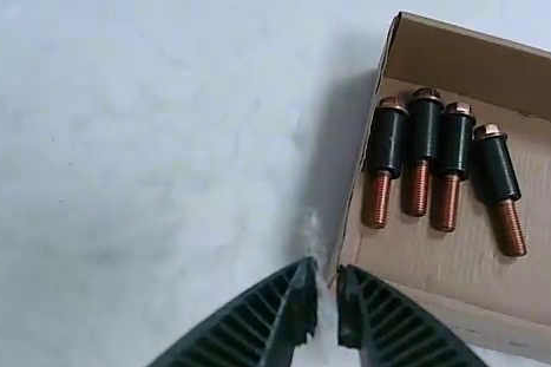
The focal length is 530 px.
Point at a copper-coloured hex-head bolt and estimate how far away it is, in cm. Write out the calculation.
Pixel: (391, 117)
Edge pixels: (376, 228), (392, 97)
Apparent size = √((392 − 376)² + (228 − 97)²) = 132 px
True size ≈ 7.5 cm
Distance from the camera = focal length × true size / apparent size = 530 × 7.5 / 132 = 30.1 cm
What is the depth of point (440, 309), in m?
0.23
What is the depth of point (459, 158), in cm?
28.9
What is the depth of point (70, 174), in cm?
27.2
